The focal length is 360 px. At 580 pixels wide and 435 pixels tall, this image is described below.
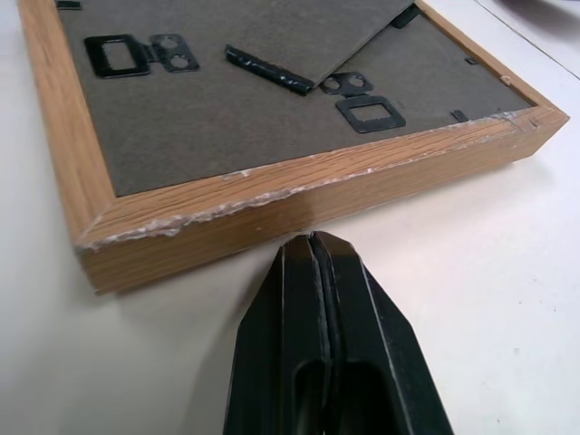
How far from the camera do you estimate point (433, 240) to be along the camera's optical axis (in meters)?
0.122

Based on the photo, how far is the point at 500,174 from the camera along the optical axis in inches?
5.95

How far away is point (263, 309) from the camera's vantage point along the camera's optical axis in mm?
67

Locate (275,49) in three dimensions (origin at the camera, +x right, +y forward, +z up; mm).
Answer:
(-3, 128, 61)

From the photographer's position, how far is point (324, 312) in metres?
0.065

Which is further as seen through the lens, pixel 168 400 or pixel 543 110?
pixel 543 110

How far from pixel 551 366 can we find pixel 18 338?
13.9 cm

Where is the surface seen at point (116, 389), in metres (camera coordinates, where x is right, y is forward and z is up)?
(-0.037, 0.077, -0.038)

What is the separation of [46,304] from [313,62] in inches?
4.38

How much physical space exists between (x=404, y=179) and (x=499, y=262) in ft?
0.155

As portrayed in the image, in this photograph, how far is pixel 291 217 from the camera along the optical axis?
0.299ft

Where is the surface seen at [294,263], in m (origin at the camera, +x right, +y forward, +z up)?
(0.002, 0.072, -0.009)

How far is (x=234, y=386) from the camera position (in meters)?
0.056

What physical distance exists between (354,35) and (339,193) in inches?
3.40

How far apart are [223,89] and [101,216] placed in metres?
0.059

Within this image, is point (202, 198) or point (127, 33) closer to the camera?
point (202, 198)

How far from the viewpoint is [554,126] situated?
5.61 inches

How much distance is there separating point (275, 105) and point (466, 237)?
8.1cm

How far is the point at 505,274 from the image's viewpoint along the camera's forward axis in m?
0.119

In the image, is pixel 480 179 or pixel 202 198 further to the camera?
pixel 480 179

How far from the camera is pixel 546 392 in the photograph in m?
0.097
